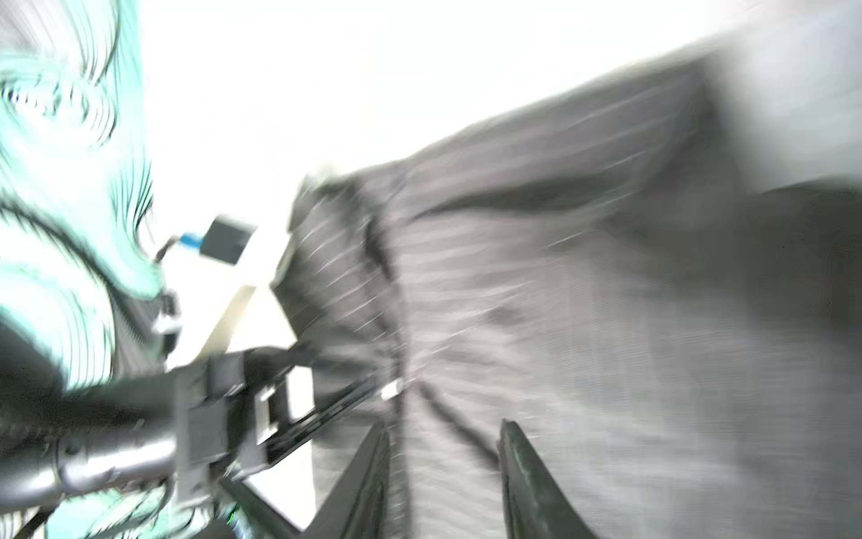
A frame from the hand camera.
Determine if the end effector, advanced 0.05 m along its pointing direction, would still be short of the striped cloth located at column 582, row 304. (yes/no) yes
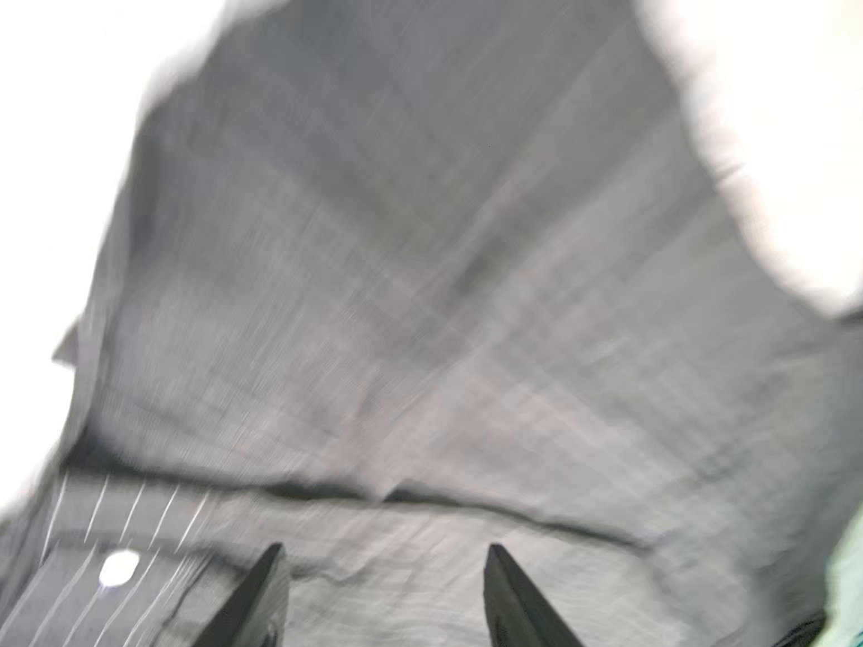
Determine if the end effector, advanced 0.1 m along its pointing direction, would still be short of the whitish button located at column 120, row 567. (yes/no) no
